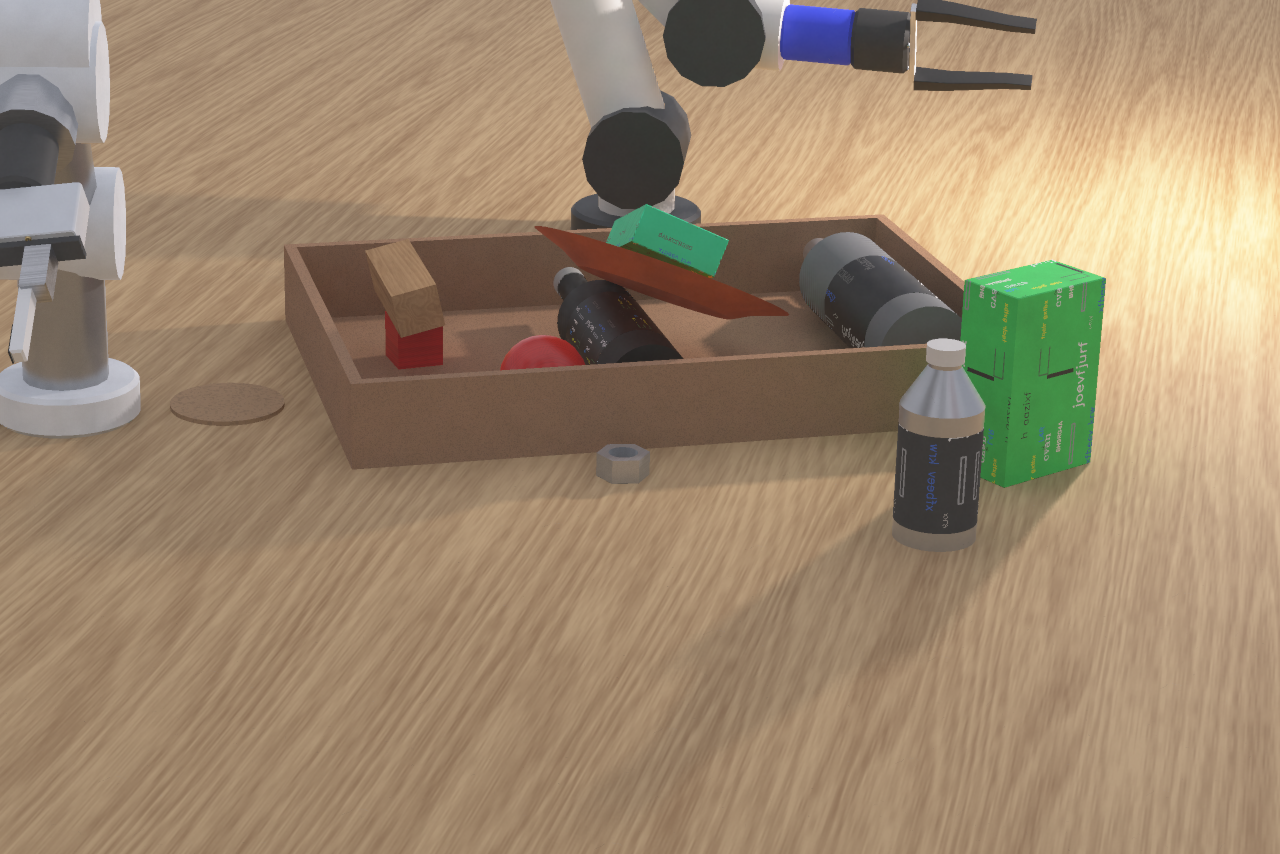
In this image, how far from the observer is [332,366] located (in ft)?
7.813

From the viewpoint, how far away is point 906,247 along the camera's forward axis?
2.702 metres

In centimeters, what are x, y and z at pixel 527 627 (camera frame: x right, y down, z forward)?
(-8.2, 14.5, 202.6)

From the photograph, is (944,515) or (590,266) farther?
(590,266)

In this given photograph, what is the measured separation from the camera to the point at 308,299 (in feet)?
8.208

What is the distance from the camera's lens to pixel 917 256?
2674mm

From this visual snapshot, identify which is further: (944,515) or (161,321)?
(161,321)

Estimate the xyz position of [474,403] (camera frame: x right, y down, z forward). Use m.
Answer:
(-0.137, -0.019, 2.318)

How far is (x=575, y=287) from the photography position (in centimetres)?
260.9

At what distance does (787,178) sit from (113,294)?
838 mm

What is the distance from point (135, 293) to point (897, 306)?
0.767 m

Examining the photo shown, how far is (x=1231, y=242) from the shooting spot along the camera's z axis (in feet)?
9.825

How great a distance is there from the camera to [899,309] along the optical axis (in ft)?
8.115

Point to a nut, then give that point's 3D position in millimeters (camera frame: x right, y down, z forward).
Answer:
(622, 463), at (-14, 30, 2288)

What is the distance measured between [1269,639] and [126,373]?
3.275ft

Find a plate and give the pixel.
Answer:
(659, 278)

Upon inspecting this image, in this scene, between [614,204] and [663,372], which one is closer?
[663,372]

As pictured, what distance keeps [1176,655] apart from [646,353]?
1.909ft

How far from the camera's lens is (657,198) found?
2.876m
